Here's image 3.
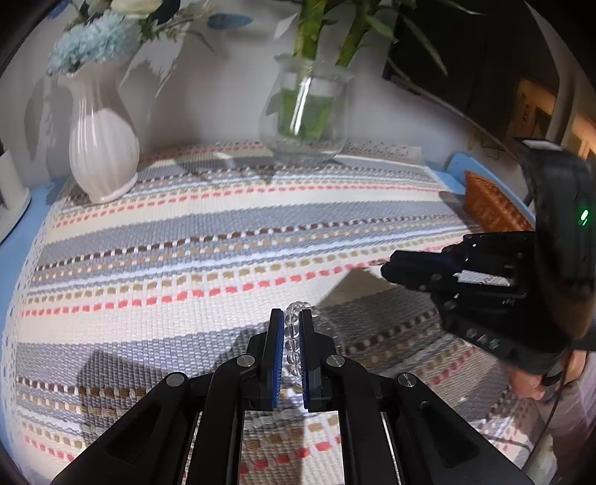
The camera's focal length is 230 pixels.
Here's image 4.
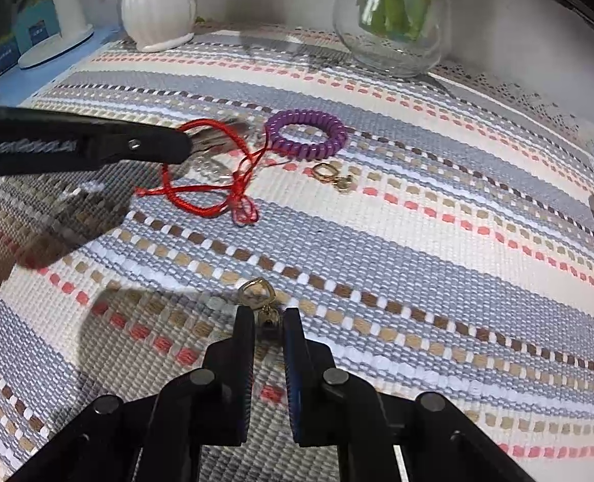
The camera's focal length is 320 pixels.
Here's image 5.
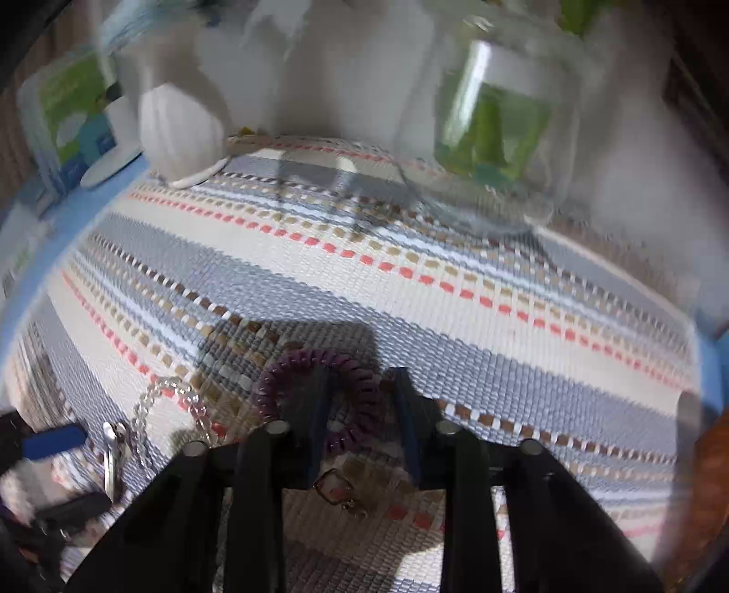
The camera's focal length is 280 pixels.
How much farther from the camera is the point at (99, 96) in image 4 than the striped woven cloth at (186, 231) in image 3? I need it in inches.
1.7 inches
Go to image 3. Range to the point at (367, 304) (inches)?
7.1 inches
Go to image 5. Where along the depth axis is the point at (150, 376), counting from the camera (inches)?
4.8 inches
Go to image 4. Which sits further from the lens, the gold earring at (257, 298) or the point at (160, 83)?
the point at (160, 83)
